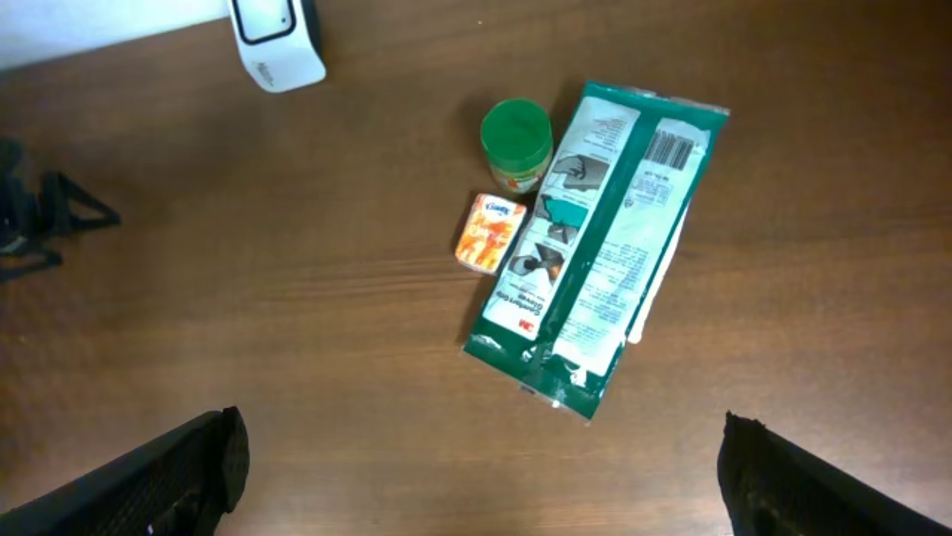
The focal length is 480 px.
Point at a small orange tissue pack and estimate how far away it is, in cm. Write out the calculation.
Location: (497, 215)
Endpoints: (475, 270), (502, 199)
Apparent size = sqrt((502 - 475)**2 + (270 - 199)**2) = 76 px
True size ~ 7.9 cm
Depth = focal length * true size / apparent size = 480 * 7.9 / 76 = 49.9 cm
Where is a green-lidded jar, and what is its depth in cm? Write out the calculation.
Location: (516, 127)
Endpoints: (509, 101), (527, 191)
Apparent size = sqrt((527 - 509)**2 + (191 - 101)**2) = 92 px
True size ~ 9.2 cm
Depth = focal length * true size / apparent size = 480 * 9.2 / 92 = 48.0 cm
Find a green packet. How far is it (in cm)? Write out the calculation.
Location: (629, 163)
Endpoints: (526, 386), (657, 96)
Apparent size = sqrt((657 - 526)**2 + (386 - 96)**2) = 318 px
True size ~ 30.3 cm
Depth = focal length * true size / apparent size = 480 * 30.3 / 318 = 45.7 cm
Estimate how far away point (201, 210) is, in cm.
60.6
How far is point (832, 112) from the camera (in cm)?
48.4
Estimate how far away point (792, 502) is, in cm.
7.4
